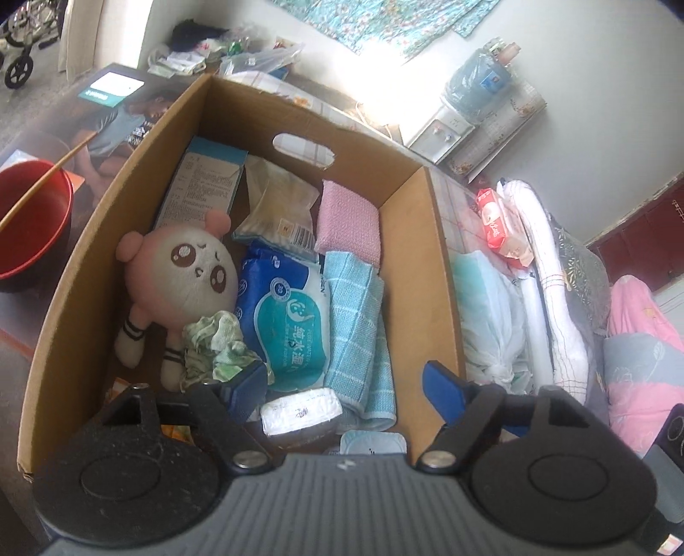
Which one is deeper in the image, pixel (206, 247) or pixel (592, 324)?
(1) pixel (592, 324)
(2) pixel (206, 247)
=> (1)
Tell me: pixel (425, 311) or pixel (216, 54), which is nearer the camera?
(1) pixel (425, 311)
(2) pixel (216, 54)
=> (1)
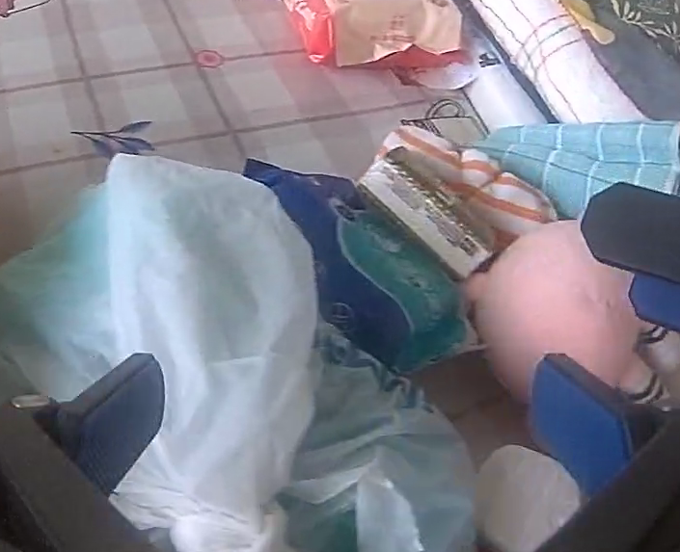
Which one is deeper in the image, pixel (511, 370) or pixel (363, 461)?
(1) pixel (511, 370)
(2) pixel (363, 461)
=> (1)
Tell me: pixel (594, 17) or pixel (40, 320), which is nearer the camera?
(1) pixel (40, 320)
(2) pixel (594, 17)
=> (1)
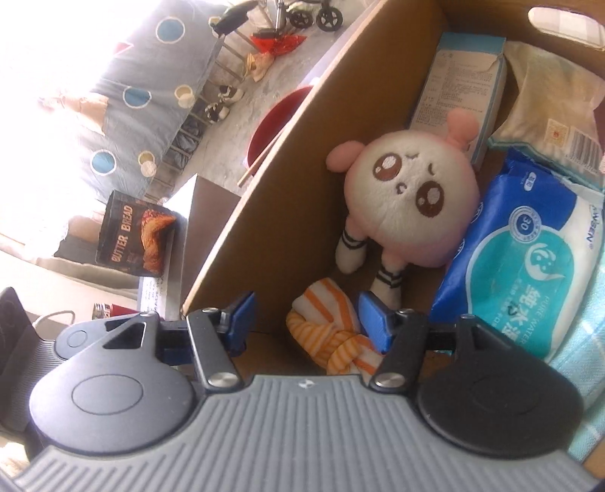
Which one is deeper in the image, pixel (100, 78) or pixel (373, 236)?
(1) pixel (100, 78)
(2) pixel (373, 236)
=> (1)
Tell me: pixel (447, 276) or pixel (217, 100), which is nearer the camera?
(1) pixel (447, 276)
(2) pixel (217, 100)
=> (1)
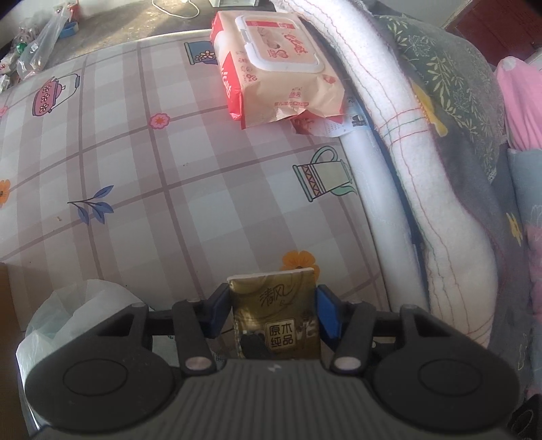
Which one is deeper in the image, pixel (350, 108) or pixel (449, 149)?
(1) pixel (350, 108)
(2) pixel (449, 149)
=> (1)
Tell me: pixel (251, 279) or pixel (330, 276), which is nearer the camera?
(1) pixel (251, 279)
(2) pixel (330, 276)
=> (1)
